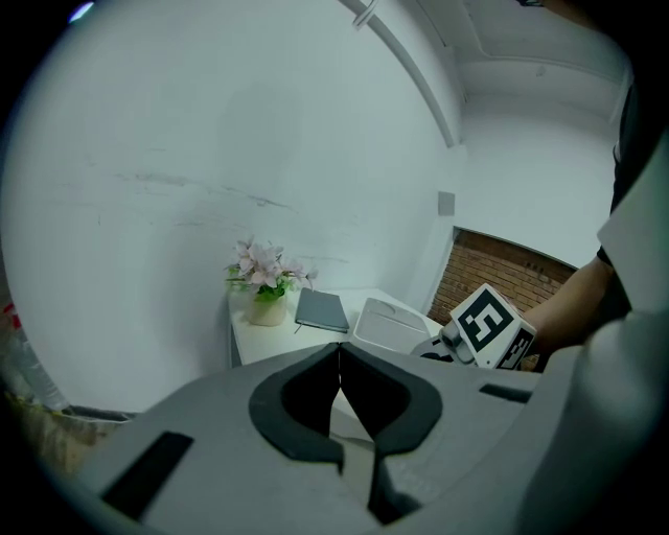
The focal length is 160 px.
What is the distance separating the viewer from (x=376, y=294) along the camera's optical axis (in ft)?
2.821

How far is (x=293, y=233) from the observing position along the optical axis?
513 mm

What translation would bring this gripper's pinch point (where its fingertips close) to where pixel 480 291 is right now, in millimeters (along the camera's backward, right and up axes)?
(-37, 163, 24)

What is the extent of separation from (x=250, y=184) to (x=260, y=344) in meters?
0.409

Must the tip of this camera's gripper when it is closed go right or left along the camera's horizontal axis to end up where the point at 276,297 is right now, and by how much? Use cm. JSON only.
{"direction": "left", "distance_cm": 14.3}

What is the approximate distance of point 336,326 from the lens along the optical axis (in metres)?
0.427

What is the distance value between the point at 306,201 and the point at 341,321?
40.3cm

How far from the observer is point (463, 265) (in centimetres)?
127.2

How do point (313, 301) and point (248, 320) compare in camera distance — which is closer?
point (248, 320)

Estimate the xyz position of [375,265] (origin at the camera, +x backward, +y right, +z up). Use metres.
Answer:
(-0.883, 0.228, 0.002)

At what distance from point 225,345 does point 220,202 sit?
482mm

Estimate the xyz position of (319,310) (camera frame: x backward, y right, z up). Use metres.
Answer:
(-0.479, -0.051, -0.139)

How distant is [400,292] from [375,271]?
51.6 cm

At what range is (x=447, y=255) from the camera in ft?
4.450

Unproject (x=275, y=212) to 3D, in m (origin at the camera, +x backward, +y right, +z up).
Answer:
(-0.453, -0.184, 0.164)

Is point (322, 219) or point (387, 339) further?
point (322, 219)

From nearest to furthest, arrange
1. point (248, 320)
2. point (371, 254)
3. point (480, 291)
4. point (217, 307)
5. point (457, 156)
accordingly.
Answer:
1. point (480, 291)
2. point (248, 320)
3. point (217, 307)
4. point (371, 254)
5. point (457, 156)

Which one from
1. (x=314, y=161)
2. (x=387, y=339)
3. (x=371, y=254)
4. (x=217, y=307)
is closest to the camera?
(x=387, y=339)

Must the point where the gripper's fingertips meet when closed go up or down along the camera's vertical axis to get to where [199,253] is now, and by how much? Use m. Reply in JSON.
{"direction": "up", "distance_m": 0.088}

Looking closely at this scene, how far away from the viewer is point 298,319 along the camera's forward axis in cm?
40.8

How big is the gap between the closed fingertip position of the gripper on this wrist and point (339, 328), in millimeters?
339

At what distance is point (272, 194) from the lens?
427 millimetres

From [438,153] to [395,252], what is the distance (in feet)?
3.076

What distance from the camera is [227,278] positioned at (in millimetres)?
420

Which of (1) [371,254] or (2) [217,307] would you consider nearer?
(2) [217,307]

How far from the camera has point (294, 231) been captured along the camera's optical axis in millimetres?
513

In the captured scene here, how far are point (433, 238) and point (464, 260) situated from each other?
393 millimetres
